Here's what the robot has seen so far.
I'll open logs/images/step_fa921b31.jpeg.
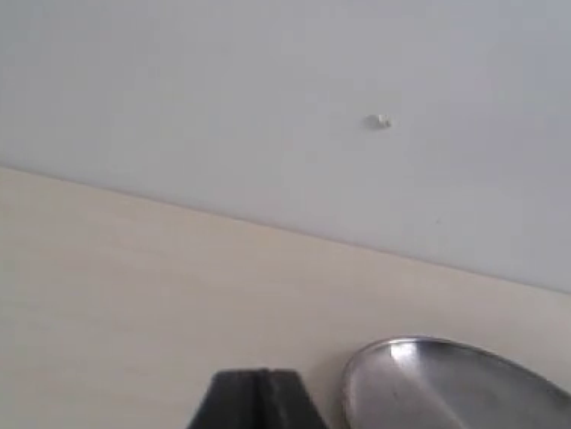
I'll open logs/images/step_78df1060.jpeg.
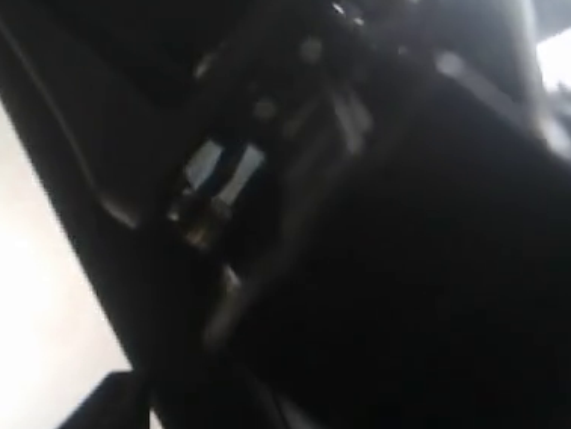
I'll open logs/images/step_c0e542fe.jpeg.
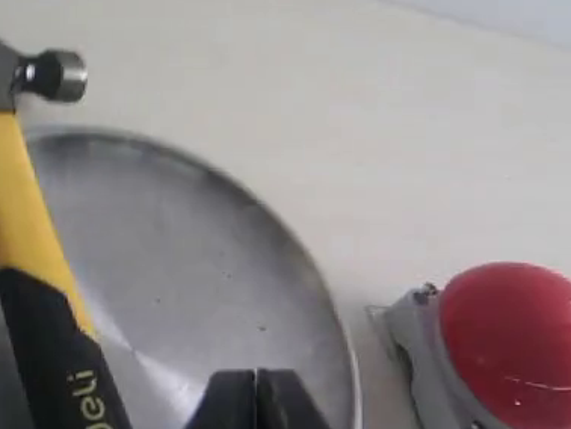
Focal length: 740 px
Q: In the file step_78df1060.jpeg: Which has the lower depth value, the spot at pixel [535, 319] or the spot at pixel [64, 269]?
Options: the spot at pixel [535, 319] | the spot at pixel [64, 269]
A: the spot at pixel [535, 319]
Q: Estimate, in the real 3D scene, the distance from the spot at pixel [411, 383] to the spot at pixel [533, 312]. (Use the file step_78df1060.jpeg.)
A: 0.016 meters
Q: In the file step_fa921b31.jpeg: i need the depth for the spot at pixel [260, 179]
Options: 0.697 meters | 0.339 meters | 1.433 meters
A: 0.697 meters
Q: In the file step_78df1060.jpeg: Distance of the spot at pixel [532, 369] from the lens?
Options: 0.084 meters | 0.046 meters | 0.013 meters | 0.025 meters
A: 0.084 meters
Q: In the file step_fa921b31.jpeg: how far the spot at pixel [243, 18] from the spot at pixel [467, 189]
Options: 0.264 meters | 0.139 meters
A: 0.264 meters
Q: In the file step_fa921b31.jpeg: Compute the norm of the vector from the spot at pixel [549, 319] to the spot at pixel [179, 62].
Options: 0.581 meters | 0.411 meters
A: 0.411 meters
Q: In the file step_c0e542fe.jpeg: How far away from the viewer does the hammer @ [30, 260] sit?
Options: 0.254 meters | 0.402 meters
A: 0.254 meters
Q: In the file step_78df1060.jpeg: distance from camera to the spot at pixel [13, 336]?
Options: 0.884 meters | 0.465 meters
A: 0.465 meters
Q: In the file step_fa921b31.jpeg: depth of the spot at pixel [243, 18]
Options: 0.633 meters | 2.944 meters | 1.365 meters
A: 0.633 meters
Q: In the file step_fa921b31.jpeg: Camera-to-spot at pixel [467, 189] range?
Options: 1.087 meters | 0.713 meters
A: 0.713 meters
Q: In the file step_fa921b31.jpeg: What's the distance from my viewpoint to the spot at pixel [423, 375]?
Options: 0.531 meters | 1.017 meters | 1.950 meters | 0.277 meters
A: 0.531 meters
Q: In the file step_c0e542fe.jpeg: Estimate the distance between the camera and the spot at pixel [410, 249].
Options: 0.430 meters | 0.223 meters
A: 0.430 meters
